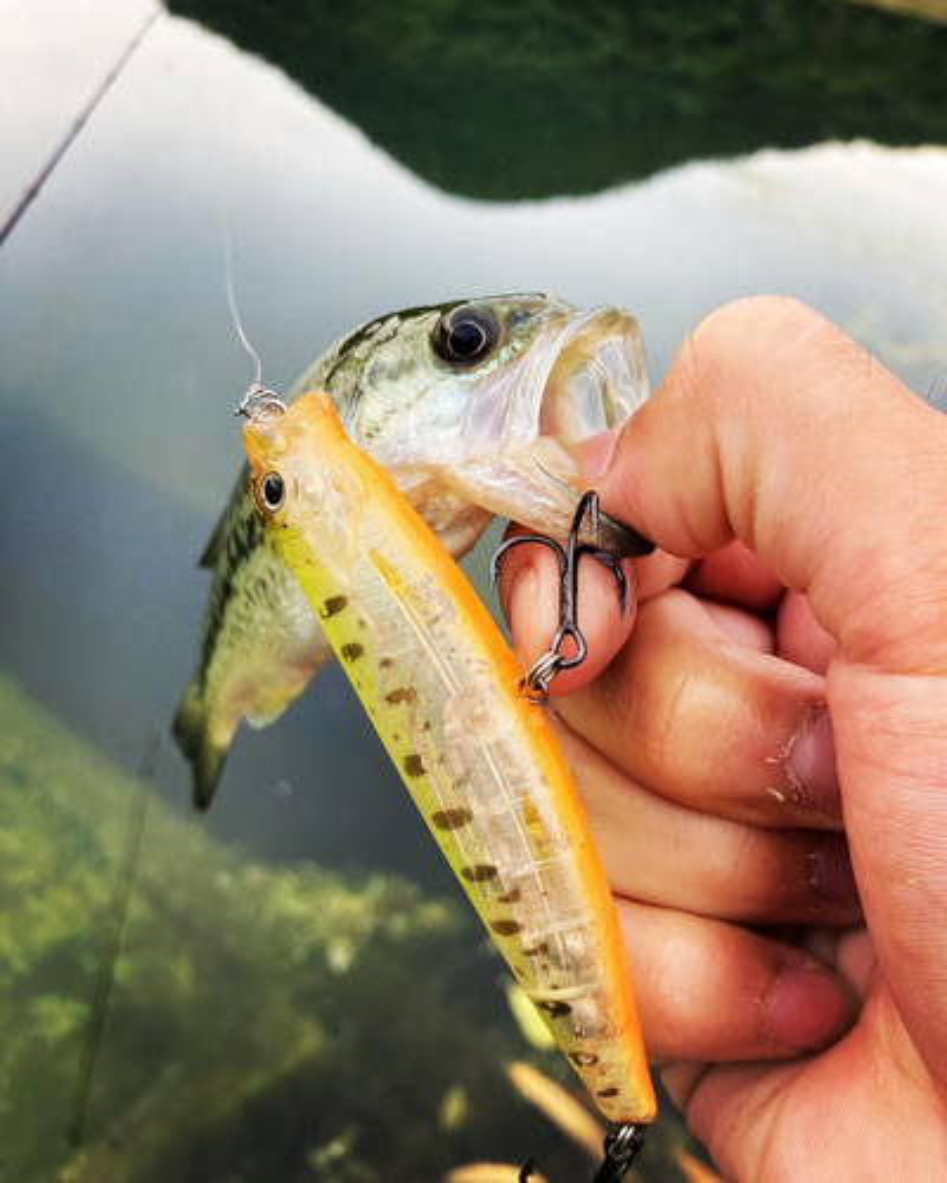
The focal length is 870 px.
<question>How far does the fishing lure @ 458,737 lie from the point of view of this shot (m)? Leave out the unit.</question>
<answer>0.097</answer>
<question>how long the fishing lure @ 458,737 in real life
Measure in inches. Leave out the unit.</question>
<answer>3.7</answer>
